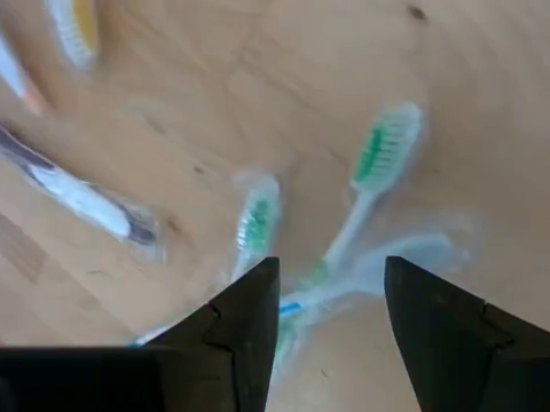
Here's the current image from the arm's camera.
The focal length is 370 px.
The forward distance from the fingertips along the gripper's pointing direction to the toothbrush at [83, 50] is 6.8cm.
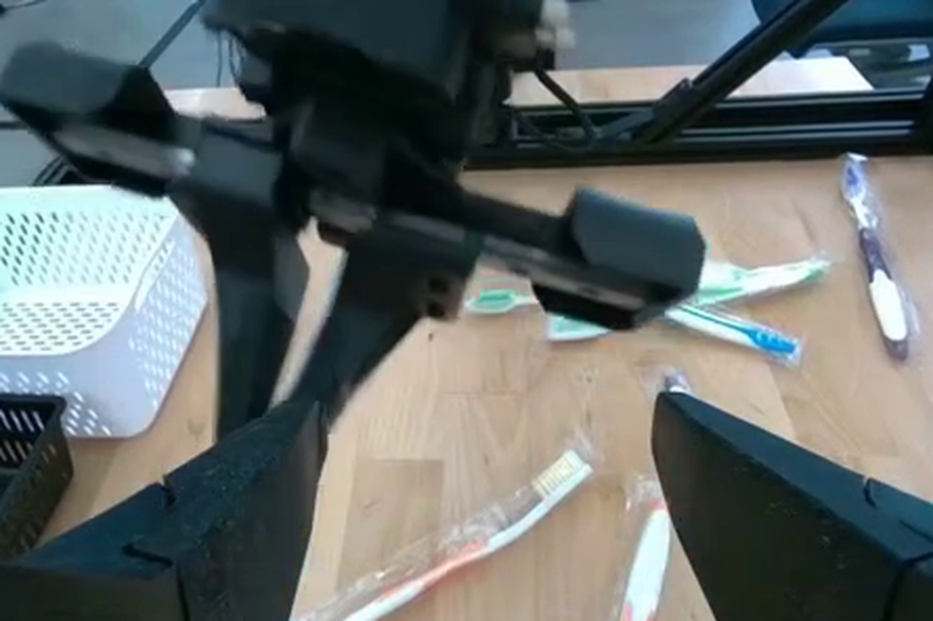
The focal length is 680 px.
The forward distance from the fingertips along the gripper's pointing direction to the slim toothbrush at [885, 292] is 29.3cm.
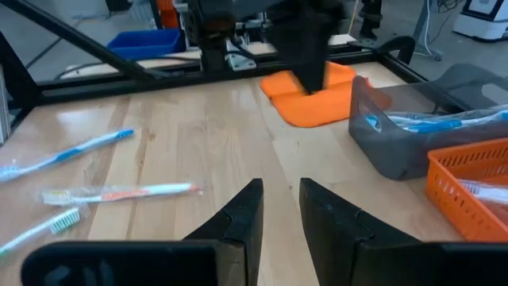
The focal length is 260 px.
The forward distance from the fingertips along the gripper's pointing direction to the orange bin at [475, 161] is 16.9cm.
